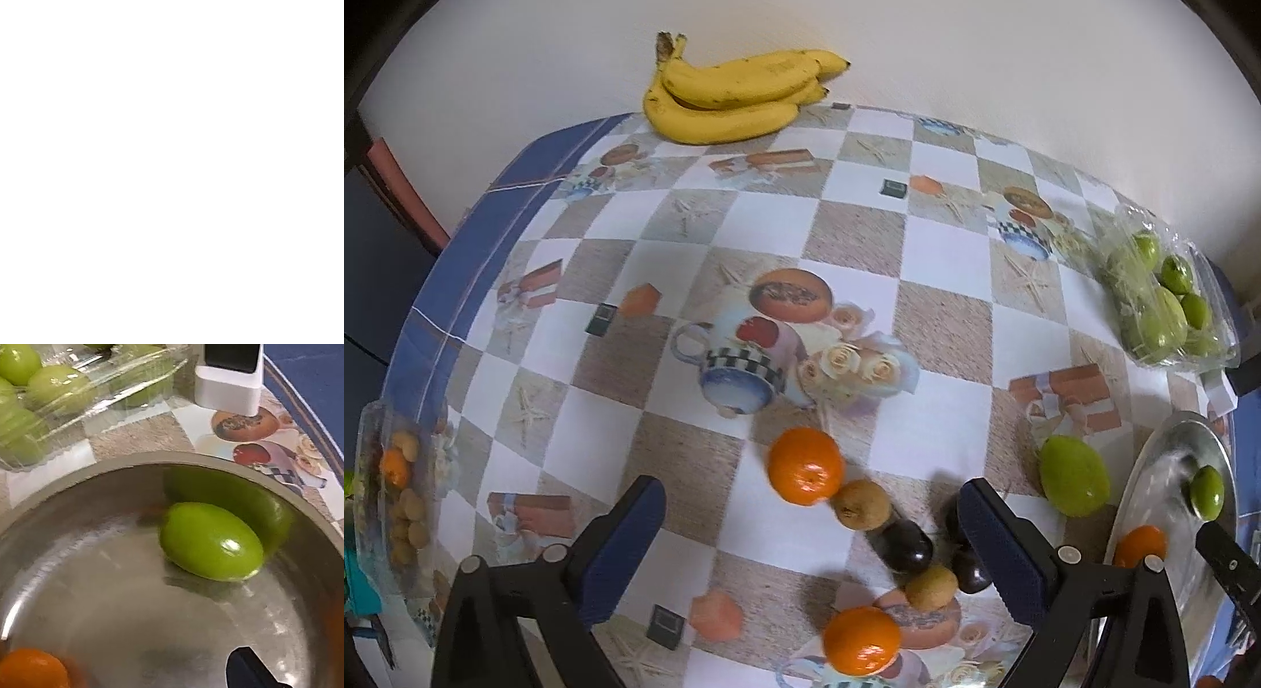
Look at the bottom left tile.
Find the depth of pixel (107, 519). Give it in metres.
The camera is 0.186 metres from pixel (107, 519).

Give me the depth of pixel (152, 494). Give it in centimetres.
Roughly 18.4 centimetres.

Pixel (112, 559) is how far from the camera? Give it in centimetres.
Somewhere near 18.3 centimetres.

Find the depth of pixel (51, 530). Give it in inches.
6.8 inches.

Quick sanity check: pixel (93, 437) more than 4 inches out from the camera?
Yes

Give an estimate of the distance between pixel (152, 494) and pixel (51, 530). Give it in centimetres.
It comes to 6.2 centimetres.

